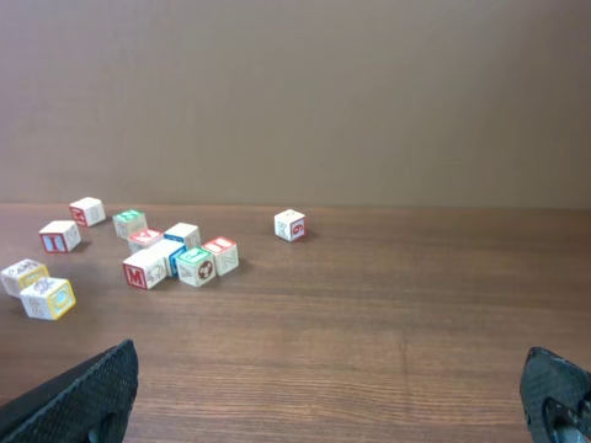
In the image, the sideways direction toward the pale wooden cube at (47, 297) for the gripper is left.
From the pale wooden cube at (47, 297), the spot where the red drawing at (134, 275) is lies, in the camera's frame, 6cm to the right, 1cm up and 5cm forward.
The green-sided wooden cube at (195, 260) lies, in relation to the pale wooden cube at (47, 297), on the right side of it in the image.
